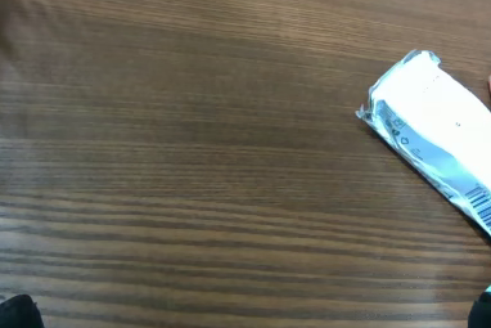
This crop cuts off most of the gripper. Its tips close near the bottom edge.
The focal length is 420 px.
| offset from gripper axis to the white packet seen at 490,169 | right 13.2cm / down 3.2cm |
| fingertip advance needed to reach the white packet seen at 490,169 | 14.2cm |
